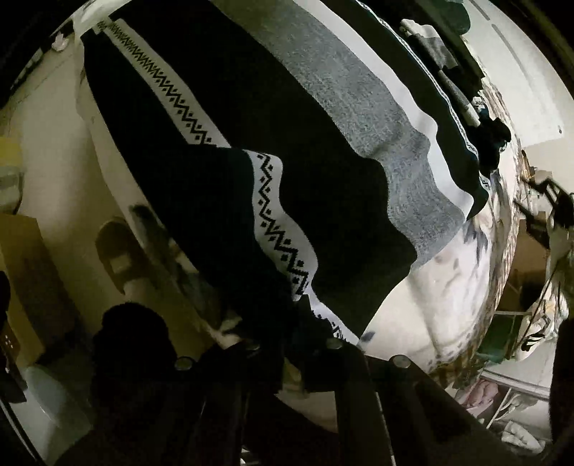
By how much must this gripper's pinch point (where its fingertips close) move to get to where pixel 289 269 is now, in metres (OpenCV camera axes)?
(0.000, -0.018, 0.001)

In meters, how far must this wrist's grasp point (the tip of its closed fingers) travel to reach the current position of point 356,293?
0.050

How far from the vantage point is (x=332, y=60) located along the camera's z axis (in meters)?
0.137

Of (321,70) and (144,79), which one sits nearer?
(144,79)

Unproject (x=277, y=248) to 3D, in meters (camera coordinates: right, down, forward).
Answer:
(-0.007, 0.004, 0.130)

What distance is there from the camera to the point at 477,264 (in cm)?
18.1

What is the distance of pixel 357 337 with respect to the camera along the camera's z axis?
0.149 meters

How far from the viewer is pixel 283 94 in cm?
13.2

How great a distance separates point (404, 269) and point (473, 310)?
0.148m

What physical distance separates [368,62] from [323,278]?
19.8 cm

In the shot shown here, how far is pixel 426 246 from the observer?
0.160 metres

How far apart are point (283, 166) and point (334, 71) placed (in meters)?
0.100

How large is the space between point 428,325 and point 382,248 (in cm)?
11.2

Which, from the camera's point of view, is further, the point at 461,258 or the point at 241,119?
the point at 461,258

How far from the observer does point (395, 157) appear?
149 millimetres

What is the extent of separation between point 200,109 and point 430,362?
0.328m

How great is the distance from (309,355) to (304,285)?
0.190ft

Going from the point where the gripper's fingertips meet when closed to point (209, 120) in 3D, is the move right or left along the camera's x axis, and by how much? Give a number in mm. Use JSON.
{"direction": "left", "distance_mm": 53}

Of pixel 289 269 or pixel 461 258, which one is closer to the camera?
pixel 289 269

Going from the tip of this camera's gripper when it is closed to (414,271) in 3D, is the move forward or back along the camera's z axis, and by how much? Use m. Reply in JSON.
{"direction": "forward", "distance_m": 0.035}

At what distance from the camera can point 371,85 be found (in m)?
0.145

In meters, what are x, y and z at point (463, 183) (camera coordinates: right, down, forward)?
(0.173, -0.058, 0.164)

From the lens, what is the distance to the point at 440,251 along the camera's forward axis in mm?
169

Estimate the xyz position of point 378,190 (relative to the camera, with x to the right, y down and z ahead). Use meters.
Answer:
(0.064, -0.037, 0.148)

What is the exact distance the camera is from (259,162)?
0.404 feet
